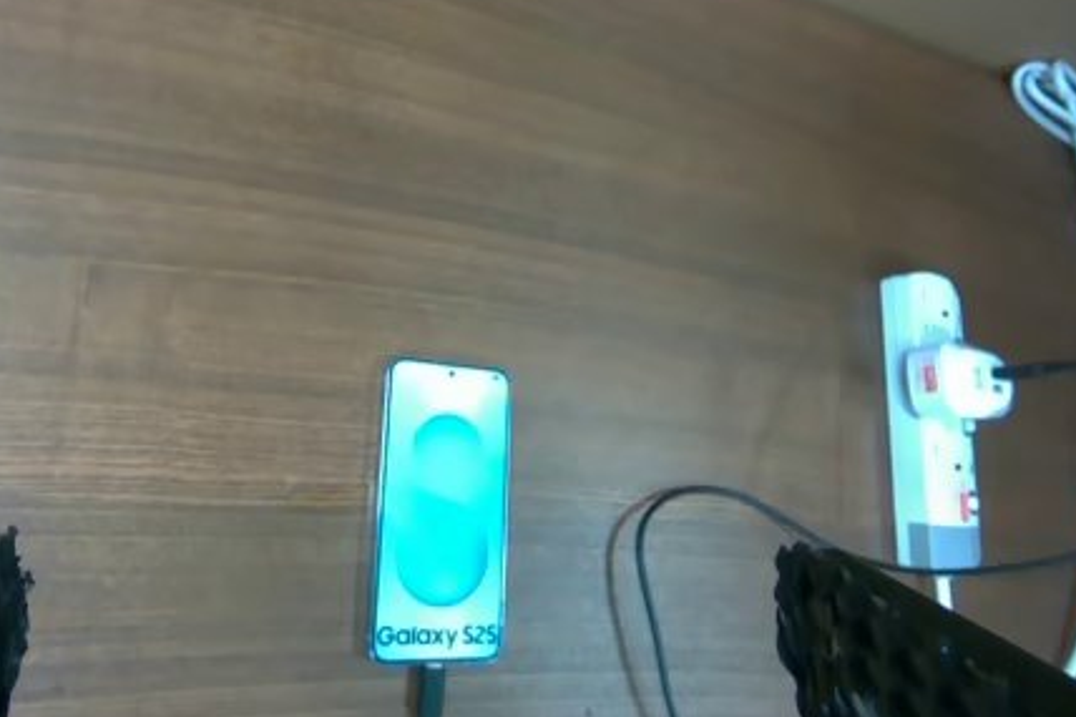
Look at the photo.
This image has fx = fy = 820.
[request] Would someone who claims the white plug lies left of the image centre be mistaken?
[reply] Yes
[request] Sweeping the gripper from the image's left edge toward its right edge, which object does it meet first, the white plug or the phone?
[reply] The phone
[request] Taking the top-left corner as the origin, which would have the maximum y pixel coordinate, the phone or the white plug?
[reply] The phone
